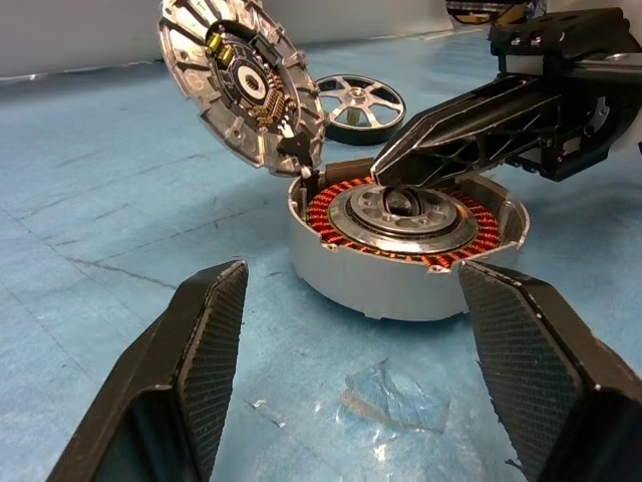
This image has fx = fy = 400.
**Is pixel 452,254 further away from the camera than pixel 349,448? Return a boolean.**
True

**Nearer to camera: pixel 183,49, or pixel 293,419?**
Pixel 293,419

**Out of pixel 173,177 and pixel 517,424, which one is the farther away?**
Pixel 173,177

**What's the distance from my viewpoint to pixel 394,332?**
5.7 inches

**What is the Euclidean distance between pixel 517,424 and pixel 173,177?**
9.2 inches

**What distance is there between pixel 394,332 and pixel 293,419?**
1.9 inches

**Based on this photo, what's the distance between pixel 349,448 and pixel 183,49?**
5.7 inches

